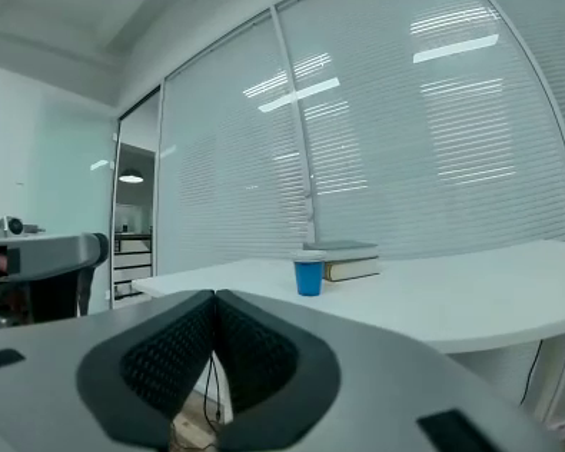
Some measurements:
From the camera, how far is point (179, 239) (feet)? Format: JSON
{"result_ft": 4.2}
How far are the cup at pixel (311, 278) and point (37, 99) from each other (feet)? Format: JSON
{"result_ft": 8.6}
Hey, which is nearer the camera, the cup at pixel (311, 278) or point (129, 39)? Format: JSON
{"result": "cup at pixel (311, 278)"}
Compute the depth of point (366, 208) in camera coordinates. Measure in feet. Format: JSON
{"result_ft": 2.8}
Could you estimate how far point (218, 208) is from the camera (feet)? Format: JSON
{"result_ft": 3.8}
